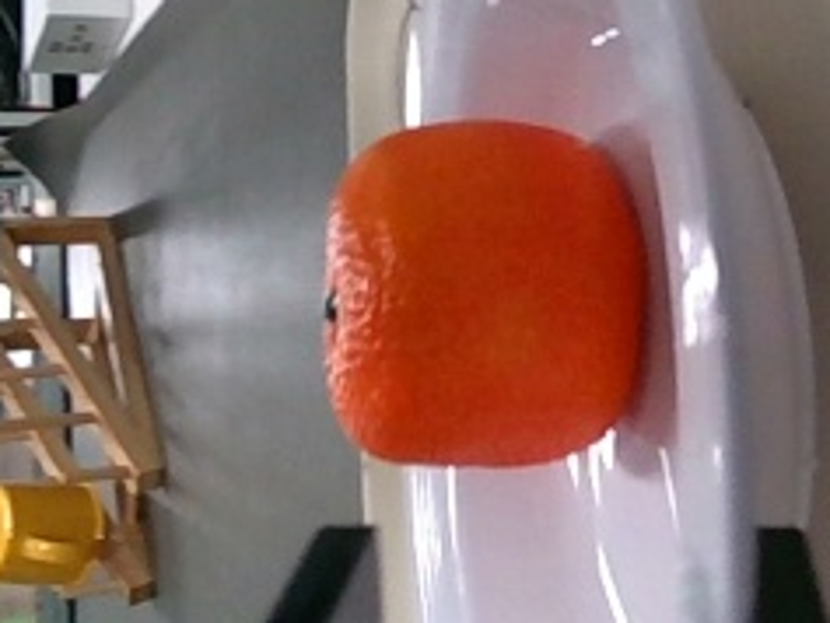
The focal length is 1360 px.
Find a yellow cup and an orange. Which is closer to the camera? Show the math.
Yellow cup: pixel (26, 530), depth ~ 89.3 cm
Orange: pixel (485, 243), depth ~ 22.8 cm
Comparison: 22.8 < 89.3
Closer: orange
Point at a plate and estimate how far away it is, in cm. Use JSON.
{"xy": [586, 582], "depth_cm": 26.6}
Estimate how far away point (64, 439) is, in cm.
108.0
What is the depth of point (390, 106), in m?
0.435
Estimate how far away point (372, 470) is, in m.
0.431
